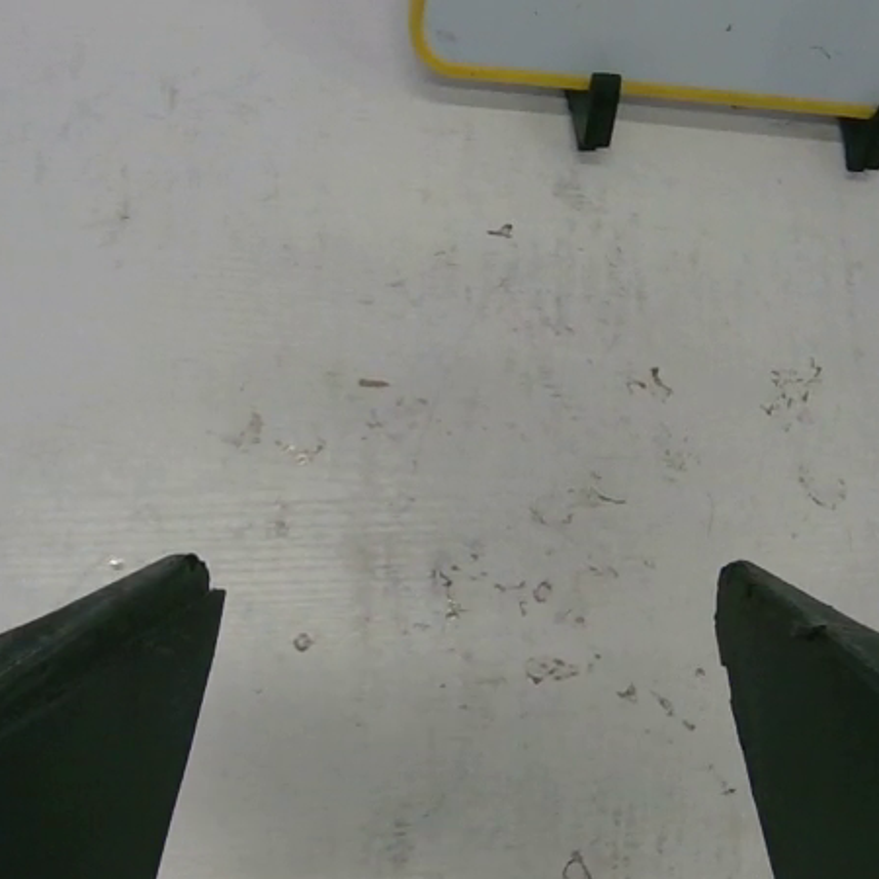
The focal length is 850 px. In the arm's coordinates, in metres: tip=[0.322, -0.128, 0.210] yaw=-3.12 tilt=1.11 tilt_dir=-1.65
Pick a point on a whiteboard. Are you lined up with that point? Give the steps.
Whiteboard: pixel (819, 57)
Going straight down, the gripper lands at: (380, 625)
Error right in the image ≈ 0.181 m
Error up in the image ≈ 0.250 m
Image right, in the arm's axes = (cos(yaw), sin(yaw)) = (cos(-3.12), sin(-3.12)) = (-1.000, -0.022)
Image up, in the arm's axes = (-sin(yaw), cos(yaw)) = (0.022, -1.000)
Move = error right × image right + error up × image up = 0.181 × (-1.000, -0.022) + 0.250 × (0.022, -1.000) = (-0.175, -0.254) m
New position = tip + move = (0.322, -0.128) + (-0.175, -0.254) = (0.147, -0.382) m
Length of the move = √((-0.175)² + (-0.254)²) = 0.308 m
Lined up (within 0.02 m)? 0.308 ≥ 0.02, so no
